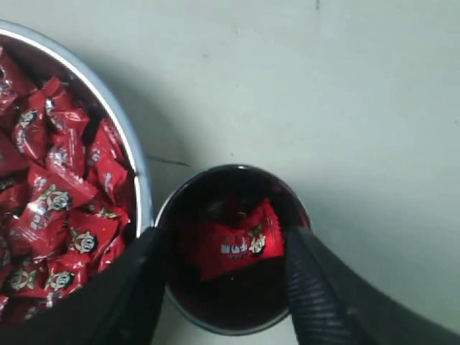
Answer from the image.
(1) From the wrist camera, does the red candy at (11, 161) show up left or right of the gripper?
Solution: left
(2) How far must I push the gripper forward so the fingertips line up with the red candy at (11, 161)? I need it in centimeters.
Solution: 9.0
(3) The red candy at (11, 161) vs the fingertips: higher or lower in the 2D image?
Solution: higher
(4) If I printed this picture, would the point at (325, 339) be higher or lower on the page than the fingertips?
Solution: lower
